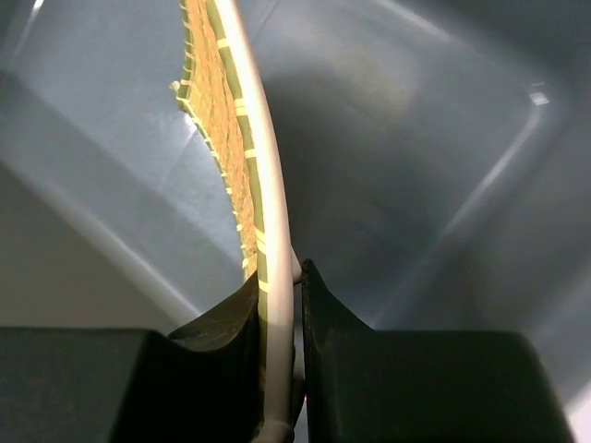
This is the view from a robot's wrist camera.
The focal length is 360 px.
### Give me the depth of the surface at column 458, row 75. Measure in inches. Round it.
10 in

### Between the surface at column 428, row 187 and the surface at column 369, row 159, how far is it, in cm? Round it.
5 cm

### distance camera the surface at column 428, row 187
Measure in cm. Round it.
26 cm

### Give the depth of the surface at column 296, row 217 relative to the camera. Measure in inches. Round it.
11 in

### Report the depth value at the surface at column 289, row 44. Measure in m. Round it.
0.28 m

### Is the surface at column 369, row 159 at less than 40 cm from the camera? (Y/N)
Y

